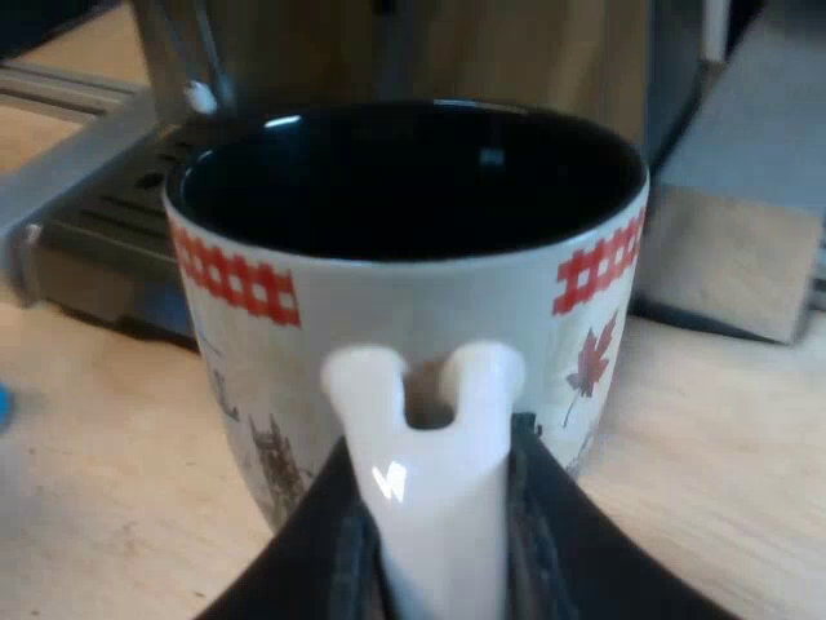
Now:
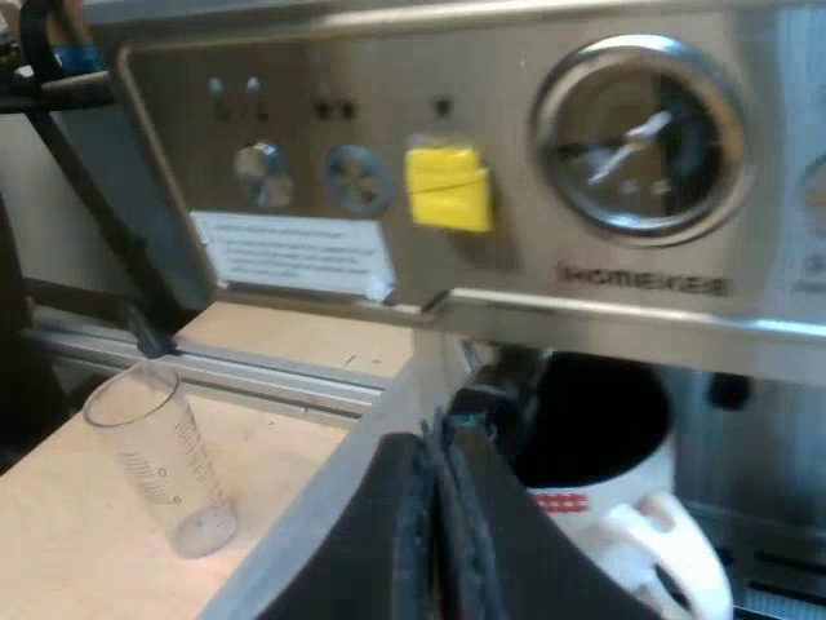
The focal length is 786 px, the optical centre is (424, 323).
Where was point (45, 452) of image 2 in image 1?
out of view
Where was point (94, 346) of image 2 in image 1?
out of view
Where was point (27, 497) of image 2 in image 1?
out of view
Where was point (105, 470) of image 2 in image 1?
out of view
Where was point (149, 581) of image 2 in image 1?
out of view
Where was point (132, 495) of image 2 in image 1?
out of view
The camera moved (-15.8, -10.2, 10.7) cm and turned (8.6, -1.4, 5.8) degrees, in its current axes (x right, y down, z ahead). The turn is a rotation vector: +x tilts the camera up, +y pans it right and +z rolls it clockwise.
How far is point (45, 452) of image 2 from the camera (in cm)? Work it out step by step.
Match in image 1: out of view, so can't triangulate
Depth by eye ≈ 60.9 cm
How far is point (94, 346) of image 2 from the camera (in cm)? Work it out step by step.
Match in image 1: out of view, so can't triangulate
Depth by eye ≈ 70.4 cm
